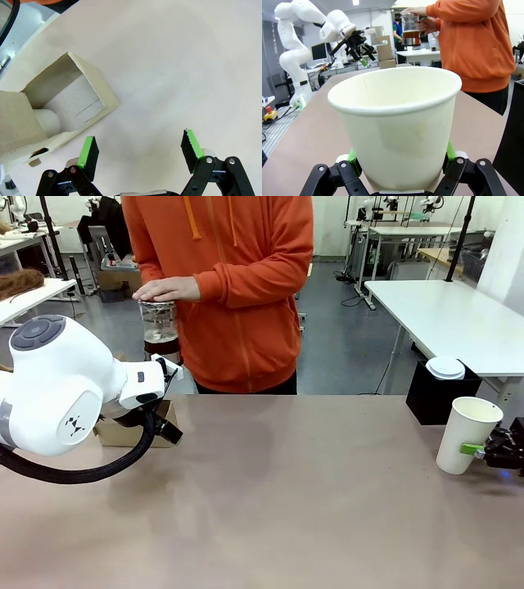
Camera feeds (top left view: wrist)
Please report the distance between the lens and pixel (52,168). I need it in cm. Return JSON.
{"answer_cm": 25.2}
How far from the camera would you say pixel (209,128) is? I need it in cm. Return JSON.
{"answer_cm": 21.9}
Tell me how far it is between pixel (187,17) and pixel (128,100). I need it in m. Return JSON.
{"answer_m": 0.190}
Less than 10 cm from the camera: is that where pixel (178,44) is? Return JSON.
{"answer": false}
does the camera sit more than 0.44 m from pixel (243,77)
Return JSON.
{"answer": false}
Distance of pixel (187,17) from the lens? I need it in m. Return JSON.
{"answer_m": 0.234}
